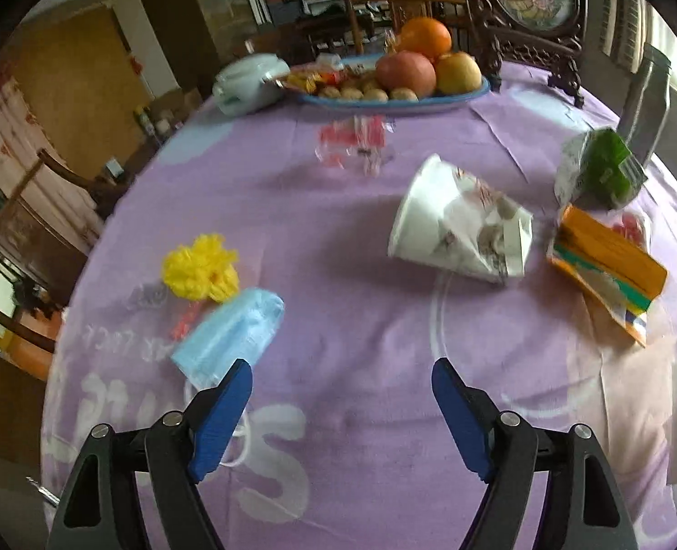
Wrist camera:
(1) How far is the point at column 261, row 460 from me, looking through this camera?
A: 13 centimeters
B: 8 centimeters
Solution: A
(2) Need the farther of the point at column 263, row 481 and the point at column 379, row 96 from the camera.
A: the point at column 379, row 96
B: the point at column 263, row 481
Solution: A
(3) Quick one: the point at column 440, row 336 or the point at column 249, row 228, which is farther out from the camera?
A: the point at column 249, row 228
B: the point at column 440, row 336
Solution: A
(4) How far is the point at column 325, row 284 from where the picture was taken?
A: 18 centimeters
B: 9 centimeters
Solution: A
